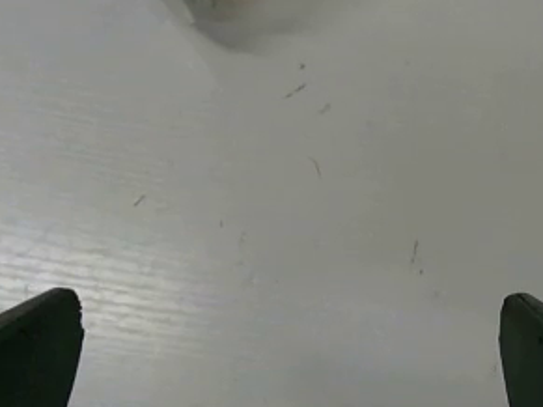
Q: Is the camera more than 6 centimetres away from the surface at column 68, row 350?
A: Yes.
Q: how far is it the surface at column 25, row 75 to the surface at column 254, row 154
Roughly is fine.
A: 11 centimetres.
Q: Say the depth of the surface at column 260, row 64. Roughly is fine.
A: 31 centimetres.
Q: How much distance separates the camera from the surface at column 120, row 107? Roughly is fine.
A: 32 centimetres.
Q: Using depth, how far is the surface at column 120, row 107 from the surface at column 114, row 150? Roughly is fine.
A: 2 centimetres.
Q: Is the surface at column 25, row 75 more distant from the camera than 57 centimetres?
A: No.
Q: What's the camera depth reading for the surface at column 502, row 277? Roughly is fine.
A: 29 centimetres.
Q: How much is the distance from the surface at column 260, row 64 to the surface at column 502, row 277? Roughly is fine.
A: 13 centimetres.
